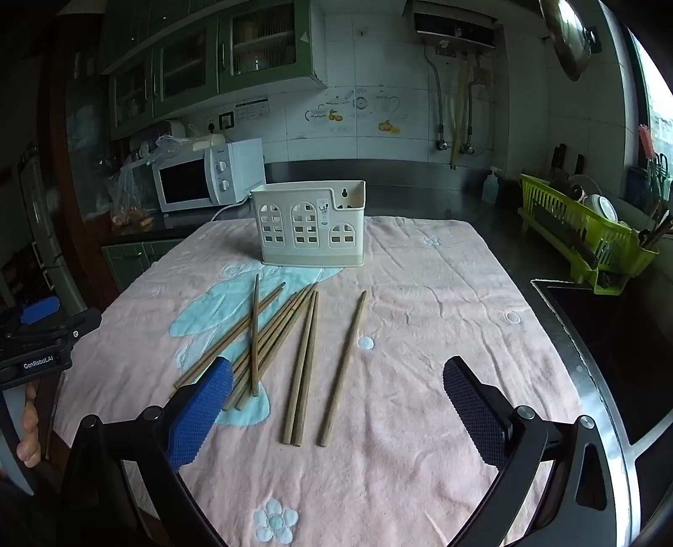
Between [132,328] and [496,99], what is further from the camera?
[496,99]

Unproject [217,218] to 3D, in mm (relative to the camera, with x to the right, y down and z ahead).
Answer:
(-405, -234, 802)

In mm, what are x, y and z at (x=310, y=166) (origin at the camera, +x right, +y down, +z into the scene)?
(-119, -562, 1120)

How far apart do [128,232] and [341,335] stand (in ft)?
3.591

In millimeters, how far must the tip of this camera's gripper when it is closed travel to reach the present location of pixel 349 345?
175

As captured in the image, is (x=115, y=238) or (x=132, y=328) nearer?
(x=132, y=328)

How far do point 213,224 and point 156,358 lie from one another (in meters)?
0.528

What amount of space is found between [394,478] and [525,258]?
58.2cm

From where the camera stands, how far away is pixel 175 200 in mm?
926

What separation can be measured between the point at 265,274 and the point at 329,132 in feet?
2.953

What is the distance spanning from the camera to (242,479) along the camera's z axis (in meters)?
0.170

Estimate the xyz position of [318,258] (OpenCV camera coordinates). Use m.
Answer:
(-0.030, -0.049, 0.455)

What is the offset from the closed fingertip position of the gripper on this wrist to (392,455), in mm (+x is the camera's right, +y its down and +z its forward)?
(49, 113, 60)

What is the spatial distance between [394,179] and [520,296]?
0.898 meters

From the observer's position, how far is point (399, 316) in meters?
0.341

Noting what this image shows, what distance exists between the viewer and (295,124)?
1024 millimetres

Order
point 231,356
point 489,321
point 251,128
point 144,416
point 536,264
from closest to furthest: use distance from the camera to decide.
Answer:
point 144,416 < point 231,356 < point 489,321 < point 536,264 < point 251,128

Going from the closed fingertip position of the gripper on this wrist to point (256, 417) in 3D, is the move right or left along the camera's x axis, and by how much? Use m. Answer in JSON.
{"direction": "left", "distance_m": 0.081}

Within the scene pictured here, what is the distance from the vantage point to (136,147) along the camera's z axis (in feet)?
3.084

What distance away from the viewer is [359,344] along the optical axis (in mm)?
308

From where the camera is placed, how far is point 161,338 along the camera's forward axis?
0.315 m

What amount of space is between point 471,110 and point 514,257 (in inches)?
31.85

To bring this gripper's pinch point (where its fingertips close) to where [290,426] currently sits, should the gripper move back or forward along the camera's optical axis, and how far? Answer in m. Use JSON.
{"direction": "forward", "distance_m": 0.087}

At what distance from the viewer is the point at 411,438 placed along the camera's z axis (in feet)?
0.663

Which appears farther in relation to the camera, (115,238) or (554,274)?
(115,238)

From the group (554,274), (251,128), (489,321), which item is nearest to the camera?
(489,321)

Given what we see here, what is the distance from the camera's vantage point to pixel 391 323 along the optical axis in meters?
0.334
